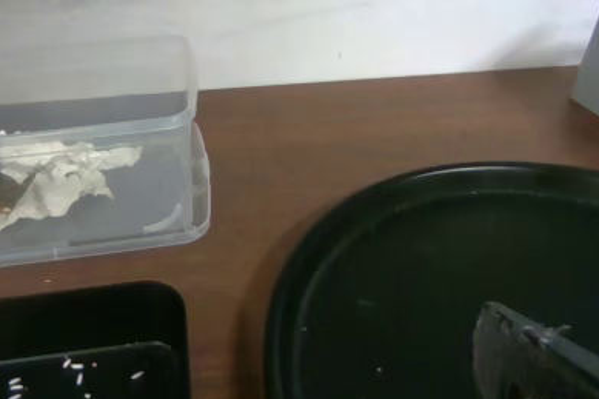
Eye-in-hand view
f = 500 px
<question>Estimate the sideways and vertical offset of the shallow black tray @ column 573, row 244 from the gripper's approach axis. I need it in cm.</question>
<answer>right 23.9 centimetres, then down 13.7 centimetres</answer>
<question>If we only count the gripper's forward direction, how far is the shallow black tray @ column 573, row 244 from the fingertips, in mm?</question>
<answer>216 millimetres</answer>
